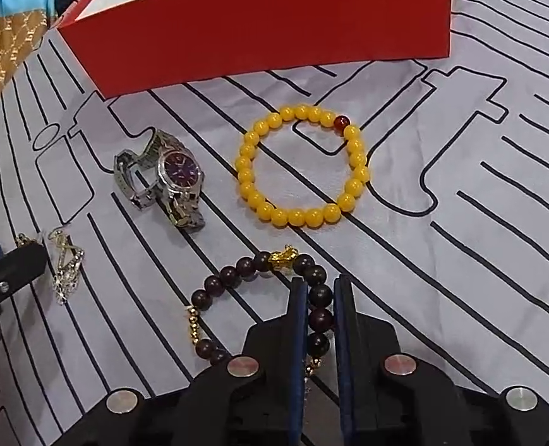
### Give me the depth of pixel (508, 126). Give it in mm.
approximately 153 mm

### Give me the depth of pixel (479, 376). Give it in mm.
approximately 115 mm

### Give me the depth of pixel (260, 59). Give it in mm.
approximately 204 mm

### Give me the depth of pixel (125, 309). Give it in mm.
approximately 168 mm

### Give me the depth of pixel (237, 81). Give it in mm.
approximately 214 mm

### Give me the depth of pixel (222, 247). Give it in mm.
approximately 168 mm

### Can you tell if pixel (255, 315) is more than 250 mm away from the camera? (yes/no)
no

